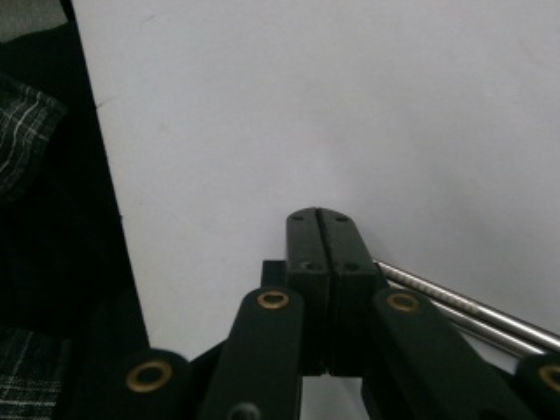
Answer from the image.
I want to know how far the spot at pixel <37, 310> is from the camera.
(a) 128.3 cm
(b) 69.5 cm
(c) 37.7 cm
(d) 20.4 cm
d
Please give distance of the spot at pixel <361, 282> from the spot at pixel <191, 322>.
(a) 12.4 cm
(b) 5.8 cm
b
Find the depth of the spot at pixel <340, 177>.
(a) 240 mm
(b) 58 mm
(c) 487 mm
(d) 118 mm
d
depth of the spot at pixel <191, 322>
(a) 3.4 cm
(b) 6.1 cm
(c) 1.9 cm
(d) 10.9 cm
d
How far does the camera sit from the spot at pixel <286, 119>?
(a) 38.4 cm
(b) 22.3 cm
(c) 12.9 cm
c
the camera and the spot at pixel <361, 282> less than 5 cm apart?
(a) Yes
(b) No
b
